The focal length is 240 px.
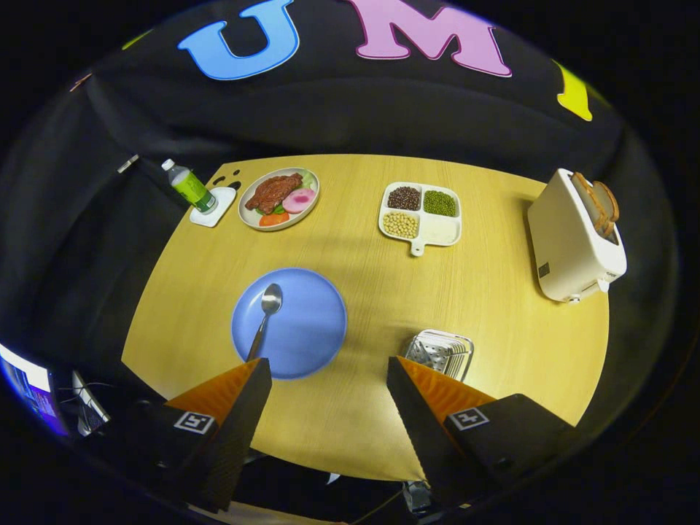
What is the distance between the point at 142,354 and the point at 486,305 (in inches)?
29.60

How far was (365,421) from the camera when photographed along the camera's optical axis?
0.28 metres

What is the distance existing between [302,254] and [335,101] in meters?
0.46

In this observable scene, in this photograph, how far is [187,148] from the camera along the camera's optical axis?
0.66 metres

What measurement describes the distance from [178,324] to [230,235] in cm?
26.9

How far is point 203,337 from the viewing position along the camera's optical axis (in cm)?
38.4

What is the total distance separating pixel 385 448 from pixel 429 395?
0.29 meters

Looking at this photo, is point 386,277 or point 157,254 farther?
point 157,254

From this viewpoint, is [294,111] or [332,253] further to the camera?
[294,111]

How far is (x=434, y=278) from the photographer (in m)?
0.38

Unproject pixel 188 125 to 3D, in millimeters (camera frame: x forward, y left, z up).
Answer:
(545, 538, 562)

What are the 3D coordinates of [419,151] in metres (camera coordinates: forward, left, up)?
(0.588, -0.202, 0.360)

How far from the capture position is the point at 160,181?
0.73 metres

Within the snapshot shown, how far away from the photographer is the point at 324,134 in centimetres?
59.1

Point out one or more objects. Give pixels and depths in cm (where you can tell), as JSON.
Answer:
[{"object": "bottle", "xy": [189, 187], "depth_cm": 47.1}, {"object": "divided dish", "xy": [421, 212], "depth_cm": 43.6}, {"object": "food plate", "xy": [279, 197], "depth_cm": 51.5}, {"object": "table", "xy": [369, 292], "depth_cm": 39.1}, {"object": "blue plate", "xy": [305, 328], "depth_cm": 36.5}, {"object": "wire cutlery holder", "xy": [441, 351]}]

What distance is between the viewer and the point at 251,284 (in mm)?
398

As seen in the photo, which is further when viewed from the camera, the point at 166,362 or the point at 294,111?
the point at 294,111

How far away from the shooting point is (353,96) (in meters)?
0.46
